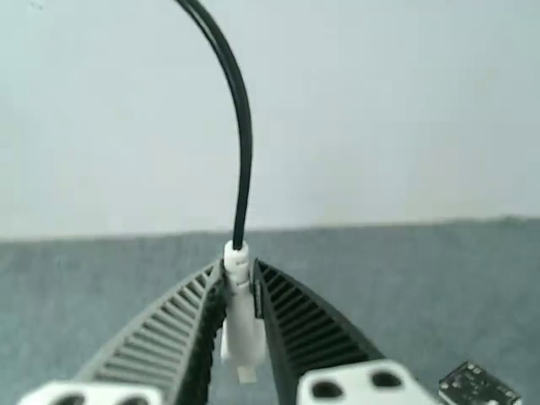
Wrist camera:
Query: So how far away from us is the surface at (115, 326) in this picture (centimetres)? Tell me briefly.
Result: Depth: 47.6cm.
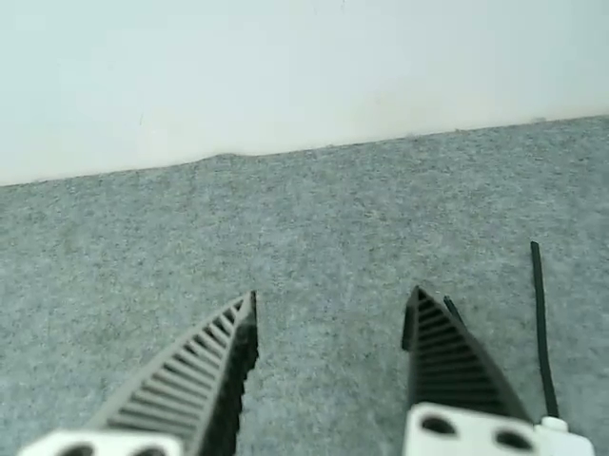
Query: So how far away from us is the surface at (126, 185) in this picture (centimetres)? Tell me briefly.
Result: Depth: 42.4cm.
